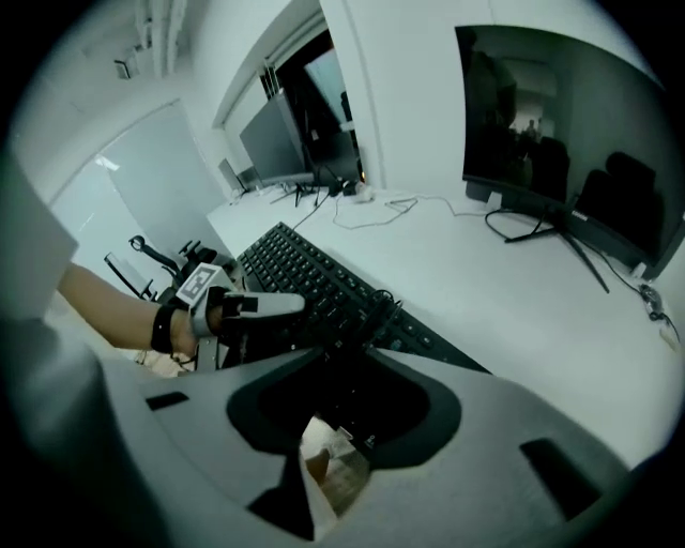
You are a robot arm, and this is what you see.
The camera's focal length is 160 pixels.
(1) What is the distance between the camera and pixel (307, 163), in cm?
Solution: 56.3 centimeters
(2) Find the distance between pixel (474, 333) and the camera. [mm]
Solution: 196 millimeters
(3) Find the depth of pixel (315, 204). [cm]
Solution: 66.1 centimeters
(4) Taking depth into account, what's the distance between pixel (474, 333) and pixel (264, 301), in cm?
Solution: 29.7 centimeters
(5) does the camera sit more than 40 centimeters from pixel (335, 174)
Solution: yes
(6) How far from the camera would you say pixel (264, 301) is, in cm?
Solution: 17.8 centimeters
